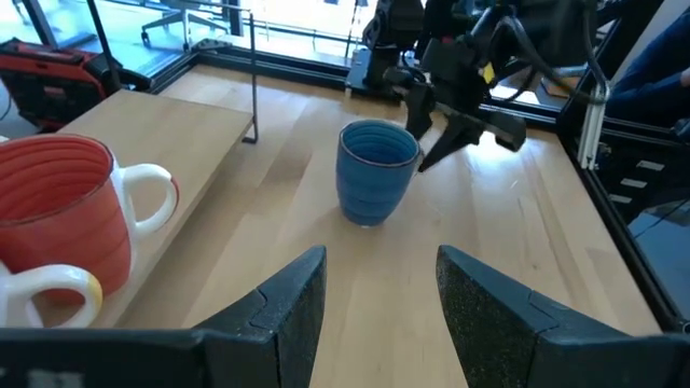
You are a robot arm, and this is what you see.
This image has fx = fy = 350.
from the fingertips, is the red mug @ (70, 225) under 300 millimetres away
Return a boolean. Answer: True
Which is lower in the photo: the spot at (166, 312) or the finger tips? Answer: The spot at (166, 312)
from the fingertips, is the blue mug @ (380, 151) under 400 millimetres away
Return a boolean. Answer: True
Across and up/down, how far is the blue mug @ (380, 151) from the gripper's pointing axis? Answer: Right: 27 millimetres and down: 37 millimetres
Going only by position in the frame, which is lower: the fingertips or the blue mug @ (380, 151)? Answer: The fingertips
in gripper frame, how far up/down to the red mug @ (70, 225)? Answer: Down: 30 millimetres
